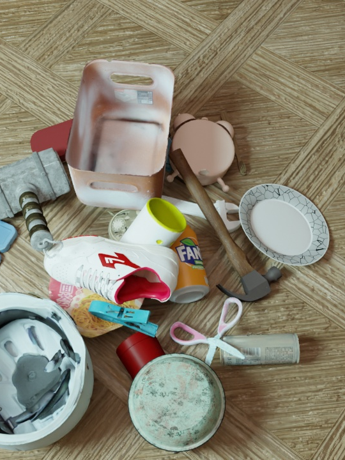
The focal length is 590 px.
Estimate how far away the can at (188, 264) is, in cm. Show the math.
Opposite edges: (188, 225), (187, 303)
Real size ~ 14.7 cm
Size in the image = sqrt((188 - 187)**2 + (303 - 225)**2) = 78 px
Depth = focal length * real size / size in the image = 590 * 14.7 / 78 = 111.2 cm
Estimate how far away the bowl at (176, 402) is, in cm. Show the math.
Opposite edges: (176, 353), (176, 451)
Real size ~ 15.5 cm
Size in the image = 451 - 353 = 98 px
Depth = focal length * real size / size in the image = 590 * 15.5 / 98 = 93.3 cm
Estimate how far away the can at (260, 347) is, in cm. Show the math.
Opposite edges: (220, 352), (300, 348)
Real size ~ 14.2 cm
Size in the image = sqrt((300 - 220)**2 + (352 - 348)**2) = 80 px
Depth = focal length * real size / size in the image = 590 * 14.2 / 80 = 104.7 cm
